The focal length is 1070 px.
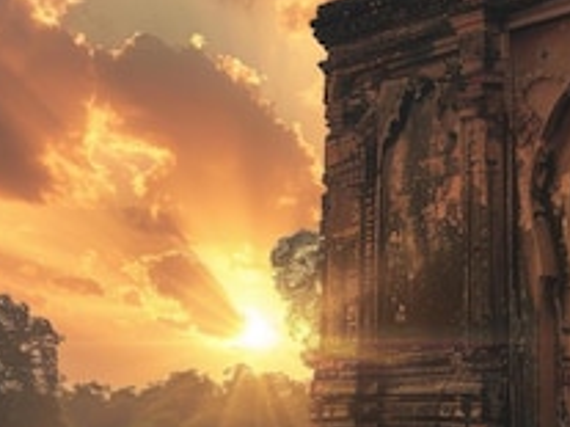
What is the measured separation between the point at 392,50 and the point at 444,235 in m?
1.97

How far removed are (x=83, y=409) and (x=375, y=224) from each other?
156 ft

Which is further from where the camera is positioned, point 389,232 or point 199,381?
point 199,381

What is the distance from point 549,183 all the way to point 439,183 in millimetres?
1088

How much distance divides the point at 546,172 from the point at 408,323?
6.16ft

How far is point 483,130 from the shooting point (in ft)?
30.3

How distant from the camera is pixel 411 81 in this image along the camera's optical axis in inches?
396

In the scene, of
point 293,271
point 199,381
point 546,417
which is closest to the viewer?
point 546,417

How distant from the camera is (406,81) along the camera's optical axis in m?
10.1

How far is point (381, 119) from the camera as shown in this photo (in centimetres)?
1025

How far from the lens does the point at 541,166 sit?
899 centimetres

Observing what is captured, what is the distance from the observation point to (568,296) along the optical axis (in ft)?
28.7

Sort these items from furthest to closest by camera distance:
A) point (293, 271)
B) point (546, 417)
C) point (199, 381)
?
point (199, 381) → point (293, 271) → point (546, 417)

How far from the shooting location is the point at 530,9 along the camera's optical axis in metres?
9.26

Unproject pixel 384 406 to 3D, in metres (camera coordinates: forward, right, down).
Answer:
(9.61, 0.91, 1.76)

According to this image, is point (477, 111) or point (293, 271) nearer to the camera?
point (477, 111)

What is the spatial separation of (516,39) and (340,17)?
201 cm

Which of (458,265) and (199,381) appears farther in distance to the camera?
(199,381)

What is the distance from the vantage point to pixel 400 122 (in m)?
10.1

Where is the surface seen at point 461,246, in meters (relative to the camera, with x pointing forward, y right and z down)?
(9.36, 1.57, 0.29)

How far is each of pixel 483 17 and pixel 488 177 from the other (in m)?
1.40

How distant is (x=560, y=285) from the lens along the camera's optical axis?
29.0 feet

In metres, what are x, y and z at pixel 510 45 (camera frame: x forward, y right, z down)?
(9.43, 2.01, -1.49)
